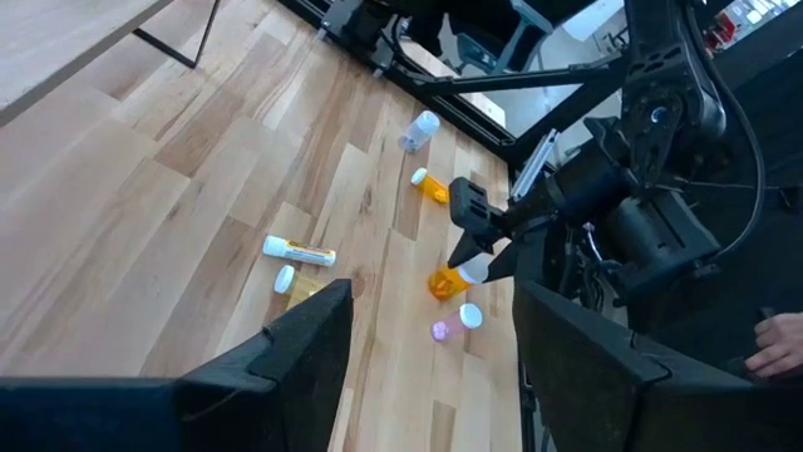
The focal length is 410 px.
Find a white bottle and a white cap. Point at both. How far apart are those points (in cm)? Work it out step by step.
White bottle: at (424, 126), depth ≈ 59.9 cm
White cap: at (469, 312), depth ≈ 44.7 cm
Difference across the image ≈ 24.6 cm
Depth difference = 59.9 − 44.7 = 15.2 cm
Total distance = √(difference across the image² + depth difference²) = √(24.6² + 15.2²) = 28.9 cm
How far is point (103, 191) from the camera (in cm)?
34.2
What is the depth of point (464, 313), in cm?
44.2
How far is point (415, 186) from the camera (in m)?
0.597
